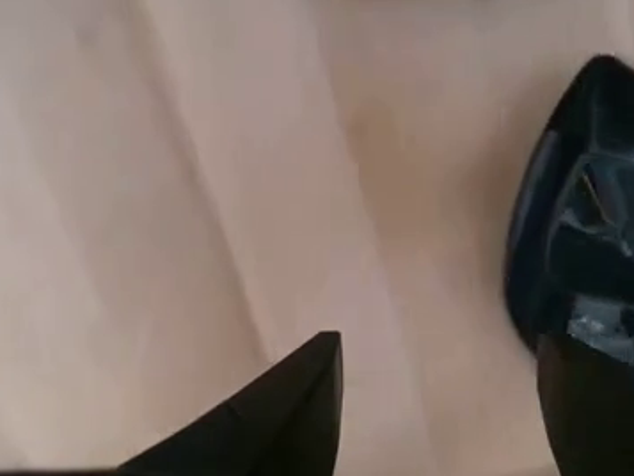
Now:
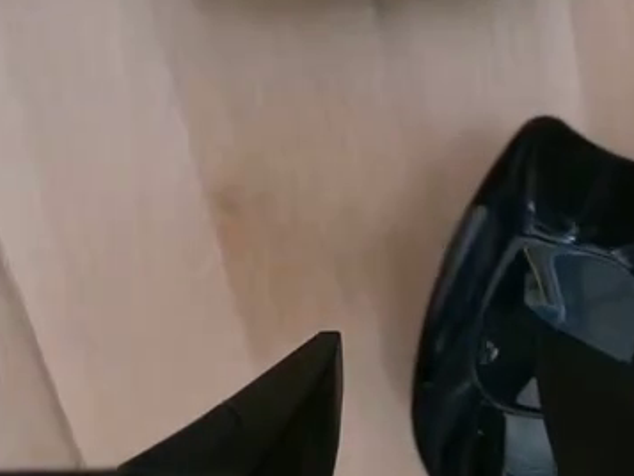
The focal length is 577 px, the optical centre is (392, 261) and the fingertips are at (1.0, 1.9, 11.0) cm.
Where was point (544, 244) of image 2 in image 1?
[606, 159]
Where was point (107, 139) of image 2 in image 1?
[270, 89]
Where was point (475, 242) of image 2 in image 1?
[548, 160]
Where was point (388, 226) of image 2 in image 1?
[480, 148]
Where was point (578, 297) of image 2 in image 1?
[633, 194]
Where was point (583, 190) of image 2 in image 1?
out of view
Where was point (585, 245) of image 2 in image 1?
out of view
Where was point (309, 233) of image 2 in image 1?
[420, 156]
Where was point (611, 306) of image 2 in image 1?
out of view
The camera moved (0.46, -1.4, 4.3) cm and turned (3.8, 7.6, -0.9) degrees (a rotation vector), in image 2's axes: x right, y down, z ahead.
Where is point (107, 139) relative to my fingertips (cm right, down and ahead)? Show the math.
Same point in image 1: (270, 89)
Lens distortion: small
With the camera's turn undone = (270, 89) rotated by (-3.8, -7.6, 0.9) degrees = (193, 122)
Shift in x = 193 − 107 = 86 px
Pixels from centre = 193 − 392 = -199 px
Depth = (focal length × move right − pixels from centre × move ahead) / shift = (577 × 0.46 − (-199) × 4.3) / 86 = (265.42 − (-855.7)) / 86 = 1121.12 / 86 = 13.0 cm
Right of the camera = (x − centre x) × depth / focal length = (107 − 392) × 13.0 / 577 = -6.4 cm
Down from the camera = (y − centre y) × depth / focal length = (139 − 261) × 13.0 / 577 = -2.7 cm
Offset = (right, down, depth) − fingertips = (-6.4, -2.7, 13.0) − (1.0, 1.9, 11.0) = (-7.4, -4.6, 2.0) cm
Would closing now pinch that exact spot? no
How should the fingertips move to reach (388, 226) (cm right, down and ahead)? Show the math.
Same point in image 1: (480, 148)
Lens distortion: small
With the camera's turn undone = (480, 148) rotated by (-3.8, -7.6, 0.9) degrees = (404, 189)
Shift in y = 189 − 226 = -37 px
Pixels from centre = 189 − 261 = -72 px
Depth = (focal length × move down − pixels from centre × move ahead) / shift = (577 × (-1.4) − (-72) × 4.3) / (-37) = (-807.8 − (-309.6)) / (-37) = -498.2 / (-37) = 13.5 cm
Right of the camera = (x − centre x) × depth / focal length = (388 − 392) × 13.5 / 577 = -0.1 cm
Down from the camera = (y − centre y) × depth / focal length = (226 − 261) × 13.5 / 577 = -0.8 cm
Offset = (right, down, depth) − fingertips = (-0.1, -0.8, 13.5) − (1.0, 1.9, 11.0) = (-1.1, -2.7, 2.5) cm
Would closing now pinch that exact spot? no
